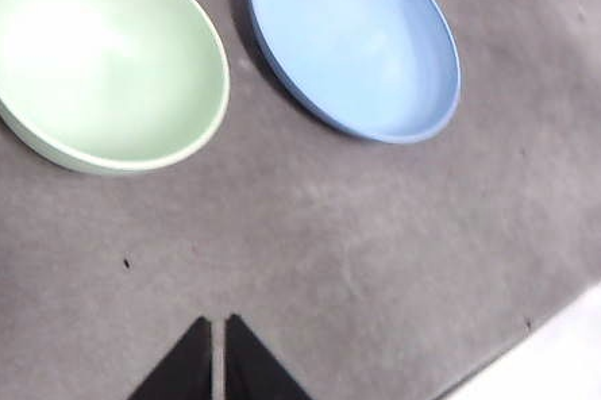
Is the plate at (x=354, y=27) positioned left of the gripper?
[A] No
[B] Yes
[A]
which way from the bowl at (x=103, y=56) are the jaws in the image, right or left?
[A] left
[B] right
[B]
